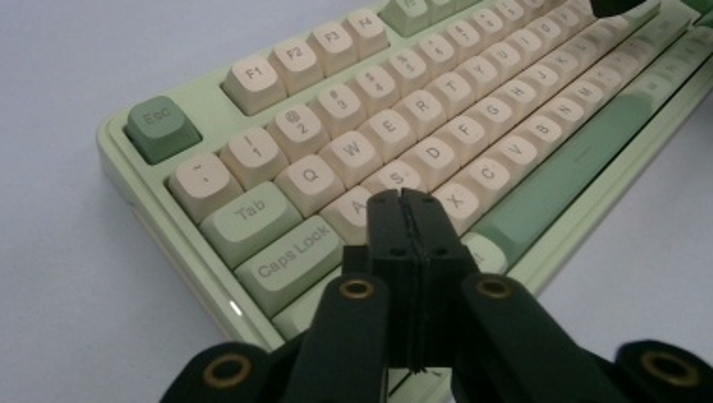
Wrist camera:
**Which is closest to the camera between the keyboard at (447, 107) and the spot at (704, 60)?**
The keyboard at (447, 107).

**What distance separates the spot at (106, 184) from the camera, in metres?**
0.161 metres.

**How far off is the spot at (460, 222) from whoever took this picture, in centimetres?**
13.7 centimetres.

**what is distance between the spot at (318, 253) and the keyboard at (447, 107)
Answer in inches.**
3.4 inches.

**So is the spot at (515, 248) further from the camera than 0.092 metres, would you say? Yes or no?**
Yes.

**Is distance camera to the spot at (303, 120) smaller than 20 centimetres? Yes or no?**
Yes.

